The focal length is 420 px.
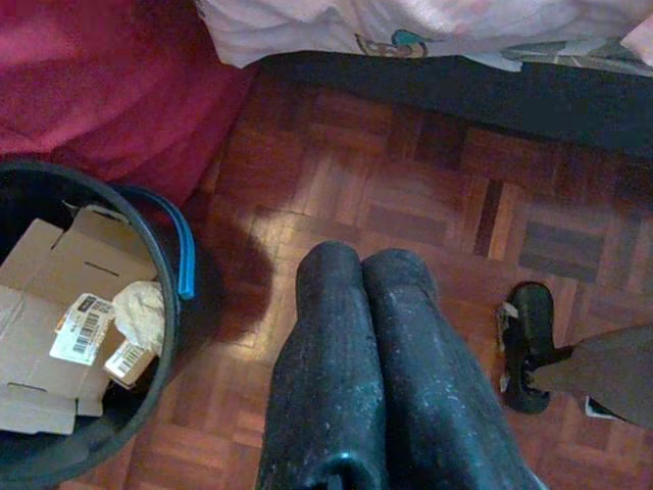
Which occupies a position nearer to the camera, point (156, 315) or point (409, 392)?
point (409, 392)

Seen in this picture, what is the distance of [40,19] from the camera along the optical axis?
0.325 metres

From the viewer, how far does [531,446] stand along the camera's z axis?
0.653m

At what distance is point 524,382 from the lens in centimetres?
62.7

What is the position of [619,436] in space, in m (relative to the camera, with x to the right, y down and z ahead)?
(0.465, 0.305, 0.650)

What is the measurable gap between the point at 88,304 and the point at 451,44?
0.516 metres

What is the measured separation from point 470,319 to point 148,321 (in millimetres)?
480

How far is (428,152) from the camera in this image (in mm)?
677

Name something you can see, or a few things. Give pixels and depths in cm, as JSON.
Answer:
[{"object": "black bin", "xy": [167, 305], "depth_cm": 39.0}]

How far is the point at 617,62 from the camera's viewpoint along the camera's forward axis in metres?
0.400

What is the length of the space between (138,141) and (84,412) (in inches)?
12.70

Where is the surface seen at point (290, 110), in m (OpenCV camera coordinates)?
(-0.065, -0.226, 0.686)

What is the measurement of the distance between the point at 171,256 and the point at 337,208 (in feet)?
1.057

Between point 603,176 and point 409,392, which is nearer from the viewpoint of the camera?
point 409,392

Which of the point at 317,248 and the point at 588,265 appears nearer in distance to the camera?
the point at 317,248

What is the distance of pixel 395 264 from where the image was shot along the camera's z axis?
0.084 meters

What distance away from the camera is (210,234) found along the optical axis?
2.238 feet

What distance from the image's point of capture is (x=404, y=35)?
1.225ft
